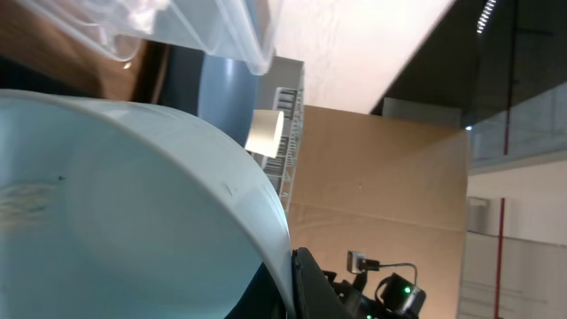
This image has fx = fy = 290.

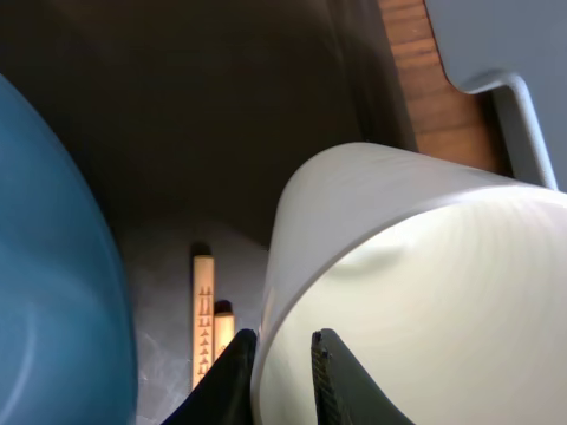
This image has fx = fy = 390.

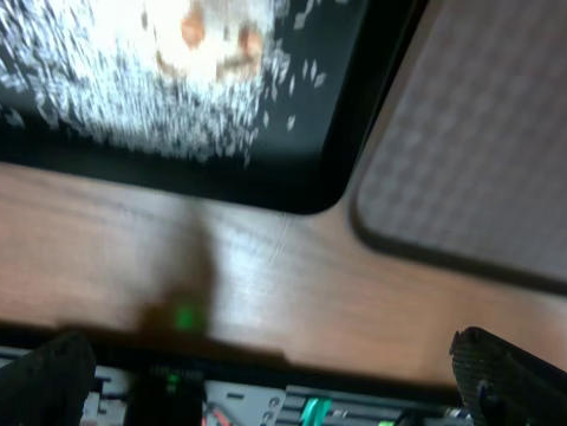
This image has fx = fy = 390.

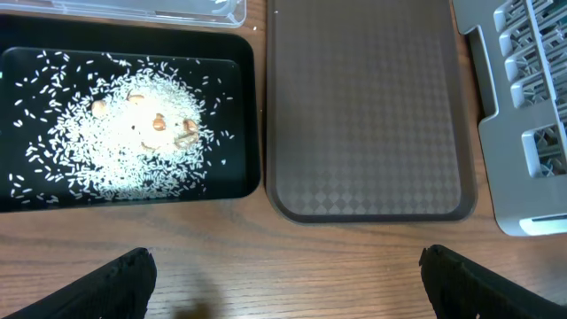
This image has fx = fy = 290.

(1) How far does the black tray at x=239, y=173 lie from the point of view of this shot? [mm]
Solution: Around 333 mm
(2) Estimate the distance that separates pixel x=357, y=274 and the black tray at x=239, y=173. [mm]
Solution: Around 187 mm
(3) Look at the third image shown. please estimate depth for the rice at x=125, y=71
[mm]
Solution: Around 220 mm
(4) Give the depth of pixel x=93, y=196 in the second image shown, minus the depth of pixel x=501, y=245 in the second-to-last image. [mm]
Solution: -178 mm
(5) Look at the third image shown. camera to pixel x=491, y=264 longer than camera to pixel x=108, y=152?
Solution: Yes
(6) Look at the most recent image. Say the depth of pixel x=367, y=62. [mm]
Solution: Around 412 mm
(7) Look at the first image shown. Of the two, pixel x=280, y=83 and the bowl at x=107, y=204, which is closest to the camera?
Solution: The bowl at x=107, y=204
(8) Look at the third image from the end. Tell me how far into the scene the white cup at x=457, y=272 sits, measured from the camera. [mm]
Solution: Around 124 mm
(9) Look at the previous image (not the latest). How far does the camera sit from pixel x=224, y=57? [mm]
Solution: Around 221 mm
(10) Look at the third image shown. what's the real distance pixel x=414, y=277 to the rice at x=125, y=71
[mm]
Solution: Around 264 mm
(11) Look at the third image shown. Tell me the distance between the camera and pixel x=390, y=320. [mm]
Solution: Around 344 mm
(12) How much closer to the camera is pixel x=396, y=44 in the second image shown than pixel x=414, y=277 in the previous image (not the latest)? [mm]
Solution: 165 mm
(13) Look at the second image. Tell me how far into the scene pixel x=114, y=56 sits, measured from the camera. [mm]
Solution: Around 138 mm
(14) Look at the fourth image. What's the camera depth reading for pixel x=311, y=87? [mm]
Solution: Around 380 mm
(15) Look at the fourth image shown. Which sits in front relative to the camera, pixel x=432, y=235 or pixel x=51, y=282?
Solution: Pixel x=51, y=282
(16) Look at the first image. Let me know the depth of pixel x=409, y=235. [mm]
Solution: Around 1123 mm
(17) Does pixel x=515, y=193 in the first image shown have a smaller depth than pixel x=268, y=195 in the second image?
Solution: No
